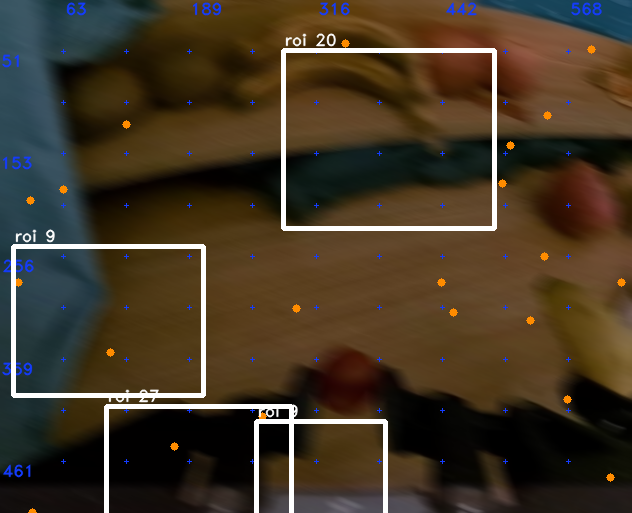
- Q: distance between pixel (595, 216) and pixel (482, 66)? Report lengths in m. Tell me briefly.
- 0.164 meters
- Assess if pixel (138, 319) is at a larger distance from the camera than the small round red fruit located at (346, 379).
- Yes
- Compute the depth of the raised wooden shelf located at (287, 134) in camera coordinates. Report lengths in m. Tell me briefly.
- Its depth is about 0.283 meters.
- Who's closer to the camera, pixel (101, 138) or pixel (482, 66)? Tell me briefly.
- That's pixel (101, 138).
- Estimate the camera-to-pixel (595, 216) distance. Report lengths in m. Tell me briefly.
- 0.305 meters or so.
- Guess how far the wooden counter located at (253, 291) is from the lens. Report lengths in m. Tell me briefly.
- Around 0.280 meters.
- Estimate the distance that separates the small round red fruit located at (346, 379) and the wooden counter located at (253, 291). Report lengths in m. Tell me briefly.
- I get 0.143 meters.
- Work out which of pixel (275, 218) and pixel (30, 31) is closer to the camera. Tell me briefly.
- Pixel (30, 31) is the nearer one.
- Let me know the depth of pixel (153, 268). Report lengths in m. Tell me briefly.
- About 0.285 meters.
